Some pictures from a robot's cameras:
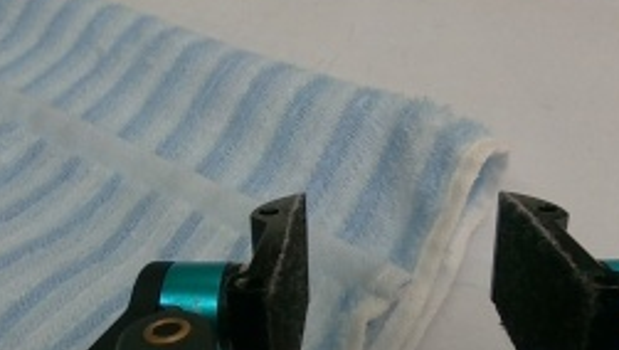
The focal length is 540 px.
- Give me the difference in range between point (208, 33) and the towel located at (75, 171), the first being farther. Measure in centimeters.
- 4.5 cm
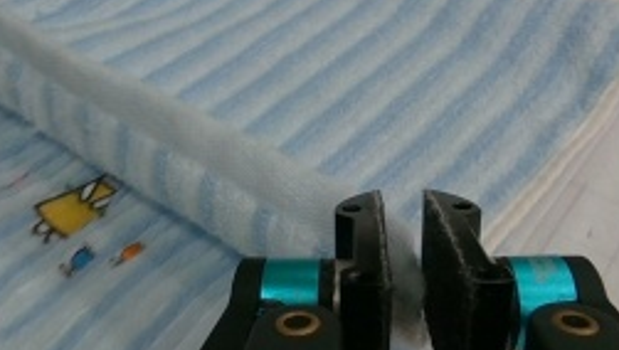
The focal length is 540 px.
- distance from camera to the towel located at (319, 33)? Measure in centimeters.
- 26.2 cm
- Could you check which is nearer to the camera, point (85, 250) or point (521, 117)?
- point (85, 250)
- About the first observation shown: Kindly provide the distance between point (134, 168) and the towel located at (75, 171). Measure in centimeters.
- 2.2 cm
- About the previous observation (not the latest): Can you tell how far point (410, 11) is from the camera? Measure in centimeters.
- 24.0 cm
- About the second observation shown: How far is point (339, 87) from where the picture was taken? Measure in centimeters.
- 23.1 cm
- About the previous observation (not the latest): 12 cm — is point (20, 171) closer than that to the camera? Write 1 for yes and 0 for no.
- 0
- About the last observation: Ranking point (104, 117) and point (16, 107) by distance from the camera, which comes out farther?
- point (16, 107)
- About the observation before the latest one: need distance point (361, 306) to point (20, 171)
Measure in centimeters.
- 13.8 cm
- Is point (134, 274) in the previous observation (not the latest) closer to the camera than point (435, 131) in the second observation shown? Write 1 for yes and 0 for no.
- 1
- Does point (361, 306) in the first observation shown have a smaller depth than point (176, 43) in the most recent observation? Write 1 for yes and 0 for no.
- 1
